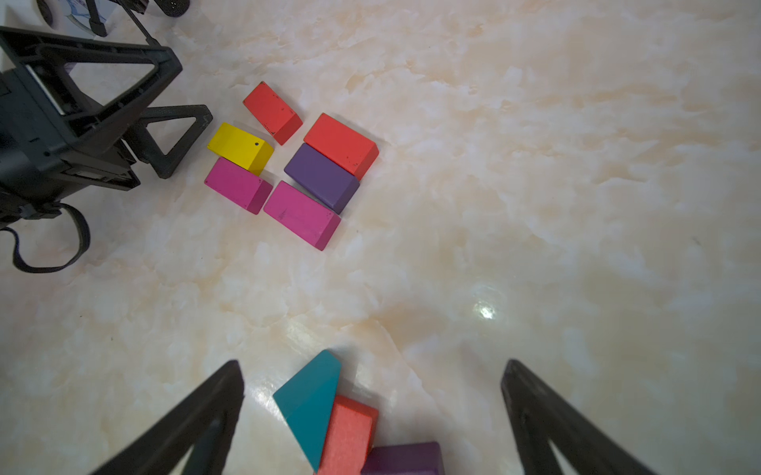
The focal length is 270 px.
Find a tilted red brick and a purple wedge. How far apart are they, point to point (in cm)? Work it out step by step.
Tilted red brick: at (272, 111), depth ≈ 24.8 cm
Purple wedge: at (403, 456), depth ≈ 14.9 cm
Offset in the image plane ≈ 24.7 cm
Depth offset = 24.8 - 14.9 = 9.9 cm
Total distance = sqrt(offset in the image plane^2 + depth offset^2) = sqrt(24.7^2 + 9.9^2) = 26.6 cm
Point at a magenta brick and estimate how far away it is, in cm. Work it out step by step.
Location: (300, 214)
Opposite edges: (291, 231), (311, 199)
Size in pixels = sqrt((311 - 291)^2 + (231 - 199)^2) = 38 px
True size ≈ 2.8 cm
Depth = focal length * true size / size in pixels = 270 * 2.8 / 38 = 19.9 cm
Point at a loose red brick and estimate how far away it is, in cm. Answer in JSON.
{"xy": [348, 436], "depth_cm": 15.9}
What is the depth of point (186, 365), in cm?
21.5
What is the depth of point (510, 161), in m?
0.194
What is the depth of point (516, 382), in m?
0.084
